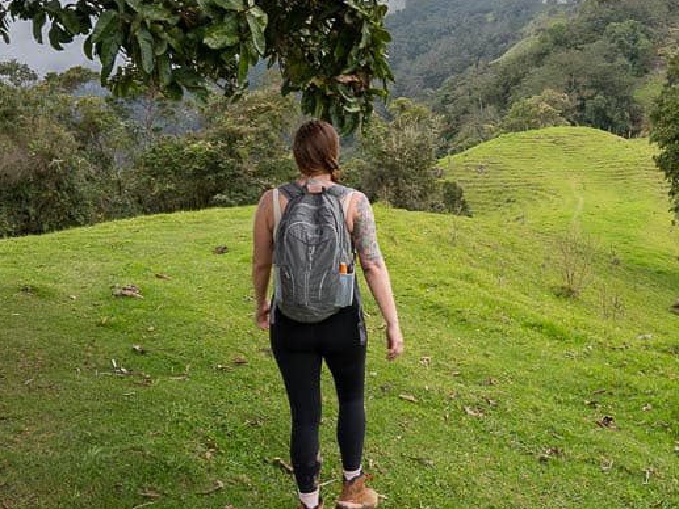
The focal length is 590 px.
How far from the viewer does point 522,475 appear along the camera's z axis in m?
4.66

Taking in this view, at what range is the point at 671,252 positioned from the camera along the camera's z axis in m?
26.7

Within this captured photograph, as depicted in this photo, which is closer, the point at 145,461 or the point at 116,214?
the point at 145,461

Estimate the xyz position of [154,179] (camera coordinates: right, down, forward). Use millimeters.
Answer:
(-9015, -4092, 33767)

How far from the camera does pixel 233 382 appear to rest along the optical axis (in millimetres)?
6158

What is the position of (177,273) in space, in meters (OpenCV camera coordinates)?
(-2.50, 0.28, 10.85)

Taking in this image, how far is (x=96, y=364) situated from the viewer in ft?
21.1

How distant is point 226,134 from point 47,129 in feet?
26.6

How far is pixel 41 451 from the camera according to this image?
15.2ft

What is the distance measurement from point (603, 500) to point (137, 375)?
4.33m

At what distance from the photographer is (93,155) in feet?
117

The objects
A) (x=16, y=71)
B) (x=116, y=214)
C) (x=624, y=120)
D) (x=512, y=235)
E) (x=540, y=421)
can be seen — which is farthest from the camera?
(x=624, y=120)

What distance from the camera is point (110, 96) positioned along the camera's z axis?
162 inches

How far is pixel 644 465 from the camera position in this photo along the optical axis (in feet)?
15.8

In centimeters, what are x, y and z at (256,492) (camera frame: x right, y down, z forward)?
(-46, 156, 422)

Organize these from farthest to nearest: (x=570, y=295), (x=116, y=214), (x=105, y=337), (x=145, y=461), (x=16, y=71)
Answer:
(x=16, y=71) → (x=116, y=214) → (x=570, y=295) → (x=105, y=337) → (x=145, y=461)

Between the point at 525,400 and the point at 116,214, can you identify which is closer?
the point at 525,400

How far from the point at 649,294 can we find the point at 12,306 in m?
16.5

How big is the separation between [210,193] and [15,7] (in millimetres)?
29508

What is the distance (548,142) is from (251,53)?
180 feet

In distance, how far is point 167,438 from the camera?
16.0 ft

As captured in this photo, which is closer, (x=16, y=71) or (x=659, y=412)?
(x=659, y=412)

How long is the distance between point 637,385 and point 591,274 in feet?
40.0
